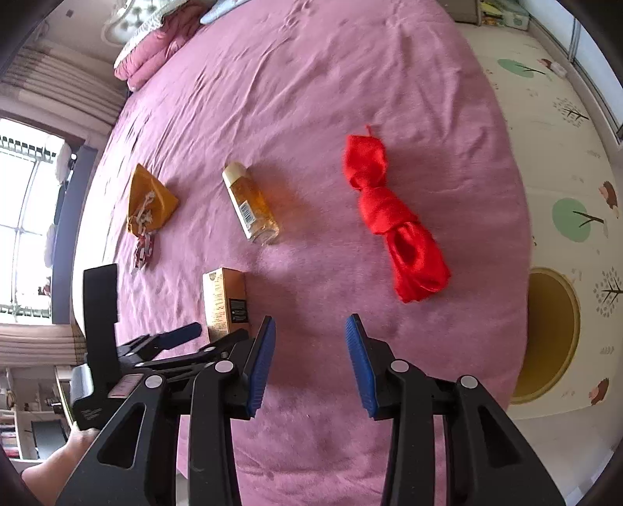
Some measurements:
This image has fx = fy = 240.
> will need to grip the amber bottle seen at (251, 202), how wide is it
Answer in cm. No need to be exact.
~4 centimeters.
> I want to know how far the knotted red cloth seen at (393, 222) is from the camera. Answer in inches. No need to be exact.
~7 inches.
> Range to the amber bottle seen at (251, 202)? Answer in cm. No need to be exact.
~26 centimeters.
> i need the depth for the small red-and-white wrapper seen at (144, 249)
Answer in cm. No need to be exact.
~39 centimeters.
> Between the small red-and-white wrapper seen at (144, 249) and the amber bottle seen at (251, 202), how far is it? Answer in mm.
~293 millimeters.
